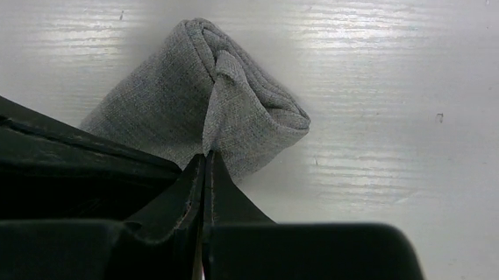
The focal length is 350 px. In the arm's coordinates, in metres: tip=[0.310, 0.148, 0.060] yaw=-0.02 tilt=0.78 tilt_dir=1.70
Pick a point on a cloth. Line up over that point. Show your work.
Cloth: pixel (199, 97)
Where the gripper would land: (220, 146)
Gap right in the picture ≈ -0.007 m
Gap up in the picture ≈ 0.027 m
Picture right, in the arm's axes = (cos(yaw), sin(yaw)) = (cos(-0.02), sin(-0.02)) = (1.000, -0.020)
Picture up, in the arm's axes = (-sin(yaw), cos(yaw)) = (0.020, 1.000)
Move = gap right * picture right + gap up * picture up = -0.007 * (1.000, -0.020) + 0.027 * (0.020, 1.000) = (-0.006, 0.027) m
Target = tip + move = (0.310, 0.148) + (-0.006, 0.027) = (0.304, 0.175) m
Distance to move = sqrt((-0.006)^2 + 0.027^2) = 0.028 m
Lined up before the move (within 0.02 m)? 0.028 >= 0.02, so no
